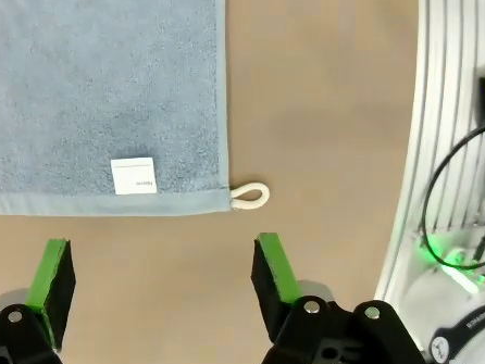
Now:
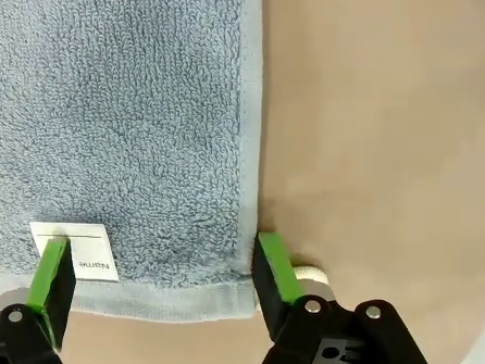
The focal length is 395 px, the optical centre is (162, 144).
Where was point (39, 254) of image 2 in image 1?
[113, 179]
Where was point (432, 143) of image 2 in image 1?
[312, 110]
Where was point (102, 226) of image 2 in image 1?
[151, 158]
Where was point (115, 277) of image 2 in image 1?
[155, 190]
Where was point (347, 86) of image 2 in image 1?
[264, 84]
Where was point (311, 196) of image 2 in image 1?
[253, 137]
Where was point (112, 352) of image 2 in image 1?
[148, 249]
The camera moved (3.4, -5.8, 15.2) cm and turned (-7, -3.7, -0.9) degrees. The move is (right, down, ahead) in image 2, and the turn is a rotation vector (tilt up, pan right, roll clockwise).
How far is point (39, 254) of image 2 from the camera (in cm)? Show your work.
In image 1: (113, 179)
Lens distortion: too large to triangulate
Depth ~ 16.0 cm
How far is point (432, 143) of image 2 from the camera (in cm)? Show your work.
In image 1: (312, 110)
Lens distortion: too large to triangulate
Depth ~ 12.3 cm
